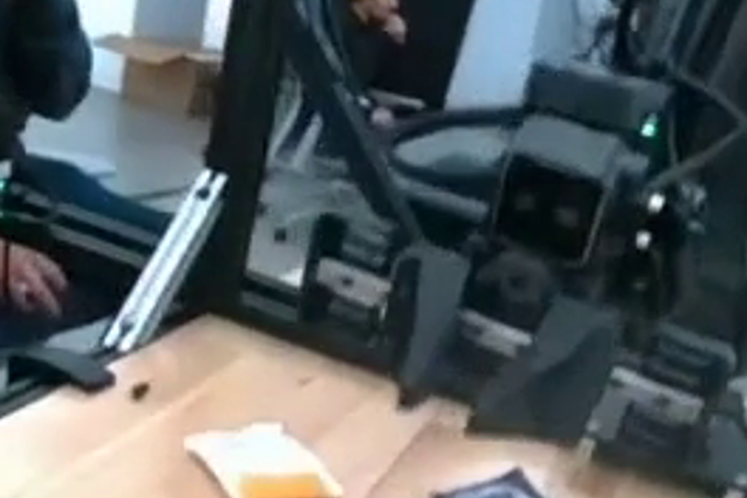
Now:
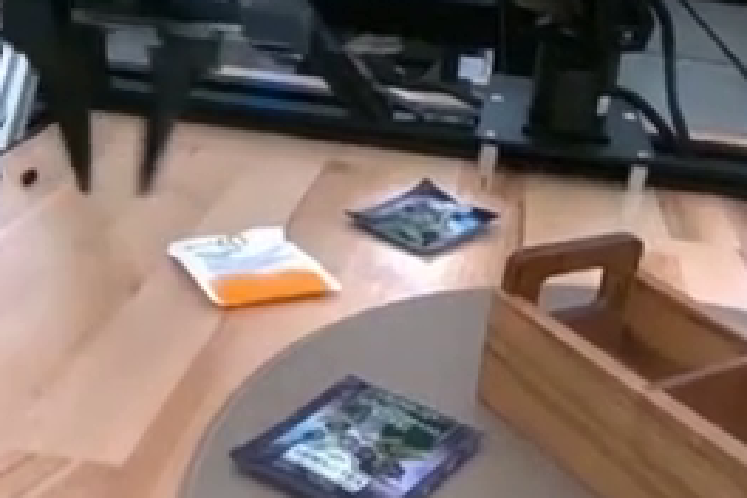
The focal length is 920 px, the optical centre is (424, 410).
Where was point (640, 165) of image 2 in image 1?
[737, 491]
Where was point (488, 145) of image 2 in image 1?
[587, 438]
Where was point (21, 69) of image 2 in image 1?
[167, 269]
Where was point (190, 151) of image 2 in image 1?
[300, 383]
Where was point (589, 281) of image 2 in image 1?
out of view
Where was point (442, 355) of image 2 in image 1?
out of view
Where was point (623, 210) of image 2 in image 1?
out of view
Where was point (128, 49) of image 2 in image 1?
[268, 262]
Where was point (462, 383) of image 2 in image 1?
out of view
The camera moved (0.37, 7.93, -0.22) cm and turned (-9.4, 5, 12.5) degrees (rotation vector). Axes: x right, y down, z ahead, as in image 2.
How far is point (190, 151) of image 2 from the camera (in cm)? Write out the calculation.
Same point in image 1: (300, 383)
Lens distortion: small
With the camera's turn undone = (300, 383) rotated by (9.4, -5, -12.5) degrees = (195, 267)
Parallax in y = 267 - 151 = 116 px
Pixels from centre = 267 - 410 = -143 px
Depth = (focal length · move down - pixels from centre · move ahead) / parallax = (920 · 7.93 - (-143) · (-0.22)) / 116 = (7295.6 - 31.46) / 116 = 7264.14 / 116 = 62.6 cm
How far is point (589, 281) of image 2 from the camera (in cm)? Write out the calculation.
Same point in image 1: out of view, so can't triangulate
Depth by eye ≈ 40.4 cm
